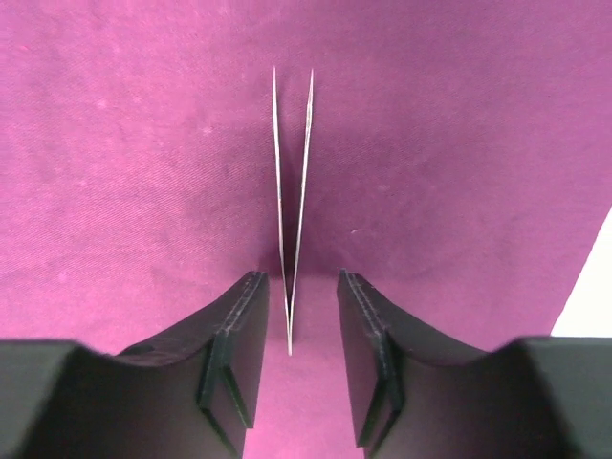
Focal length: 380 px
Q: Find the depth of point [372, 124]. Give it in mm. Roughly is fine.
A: 127 mm
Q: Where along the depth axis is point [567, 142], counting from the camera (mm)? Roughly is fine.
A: 132 mm
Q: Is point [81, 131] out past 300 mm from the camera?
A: no
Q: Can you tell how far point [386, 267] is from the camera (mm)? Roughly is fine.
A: 155 mm
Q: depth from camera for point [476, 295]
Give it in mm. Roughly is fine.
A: 164 mm
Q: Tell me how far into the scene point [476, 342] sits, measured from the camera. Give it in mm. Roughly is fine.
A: 178 mm
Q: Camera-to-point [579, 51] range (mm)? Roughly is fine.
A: 118 mm
